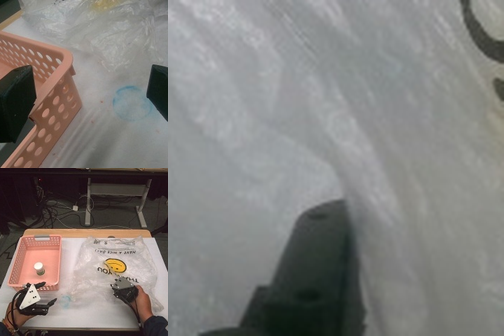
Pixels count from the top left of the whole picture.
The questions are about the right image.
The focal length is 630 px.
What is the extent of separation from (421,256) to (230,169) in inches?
1.59

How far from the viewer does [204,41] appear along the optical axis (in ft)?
0.47

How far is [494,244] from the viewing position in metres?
0.13

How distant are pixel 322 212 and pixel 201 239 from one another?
21 millimetres

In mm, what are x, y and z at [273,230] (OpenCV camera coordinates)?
(-11, 11, 111)

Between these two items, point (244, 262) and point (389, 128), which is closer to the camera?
point (244, 262)

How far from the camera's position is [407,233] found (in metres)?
0.13

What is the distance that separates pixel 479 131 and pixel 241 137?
0.06m

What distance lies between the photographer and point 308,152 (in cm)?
12.9

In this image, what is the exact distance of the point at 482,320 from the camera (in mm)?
118

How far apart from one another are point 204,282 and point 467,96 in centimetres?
8.8

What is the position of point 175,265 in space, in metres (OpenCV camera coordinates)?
(-0.030, 0.018, 0.120)

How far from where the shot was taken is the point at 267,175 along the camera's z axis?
0.12 m

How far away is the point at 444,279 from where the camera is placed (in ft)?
0.40

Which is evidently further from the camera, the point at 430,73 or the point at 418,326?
the point at 430,73

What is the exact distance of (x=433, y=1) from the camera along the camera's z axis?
177 millimetres

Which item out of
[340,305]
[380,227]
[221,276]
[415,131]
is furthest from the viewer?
[415,131]
